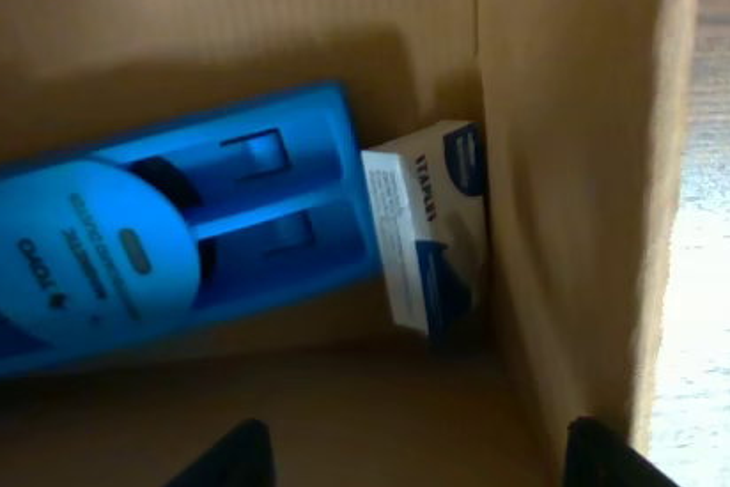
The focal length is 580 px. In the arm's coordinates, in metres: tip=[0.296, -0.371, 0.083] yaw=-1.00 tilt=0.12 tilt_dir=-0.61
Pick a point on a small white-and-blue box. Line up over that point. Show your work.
Small white-and-blue box: at (429, 227)
Where the gripper would land: (395, 273)
Offset right in the image ≈ 0.009 m
Offset up in the image ≈ 0.013 m
Image right, in the arm's axes = (cos(yaw), sin(yaw)) = (cos(-1.00), sin(-1.00)) = (0.540, -0.841)
Image up, in the arm's axes = (-sin(yaw), cos(yaw)) = (0.841, 0.540)
Move = offset right × image right + offset up × image up = 0.009 × (0.540, -0.841) + 0.013 × (0.841, 0.540) = (0.016, -0.001) m
New position = tip + move = (0.296, -0.371) + (0.016, -0.001) = (0.312, -0.372) m
Length of the move = √(0.016² + (-0.001)²) = 0.016 m
Already lined up (within 0.02 m)? 0.016 < 0.02, so yes
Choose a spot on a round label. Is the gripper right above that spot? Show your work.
Round label: at (107, 243)
Where the gripper would land: (395, 273)
Offset right in the image ≈ -0.072 m
Offset up in the image ≈ 0.013 m
Image right, in the arm's axes = (cos(yaw), sin(yaw)) = (cos(-1.00), sin(-1.00)) = (0.540, -0.841)
Image up, in the arm's axes = (-sin(yaw), cos(yaw)) = (0.841, 0.540)
Move = offset right × image right + offset up × image up = -0.072 × (0.540, -0.841) + 0.013 × (0.841, 0.540) = (-0.028, 0.068) m
New position = tip + move = (0.296, -0.371) + (-0.028, 0.068) = (0.268, -0.303) m
Length of the move = √((-0.028)² + 0.068²) = 0.074 m
Lined up (within 0.02 m)? 0.074 ≥ 0.02, so no
